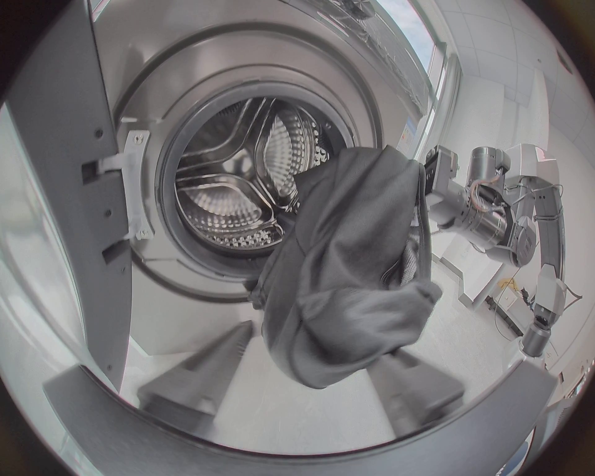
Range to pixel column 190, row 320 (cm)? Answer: about 26.9 centimetres
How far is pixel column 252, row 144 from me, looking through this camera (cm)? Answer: about 40.6 centimetres
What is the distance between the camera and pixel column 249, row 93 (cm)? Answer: about 13.1 centimetres
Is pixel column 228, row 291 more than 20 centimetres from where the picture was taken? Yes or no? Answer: yes
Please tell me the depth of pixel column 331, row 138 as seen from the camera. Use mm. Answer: about 248 millimetres
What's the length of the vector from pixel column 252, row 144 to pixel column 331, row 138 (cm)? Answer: about 26.0 centimetres
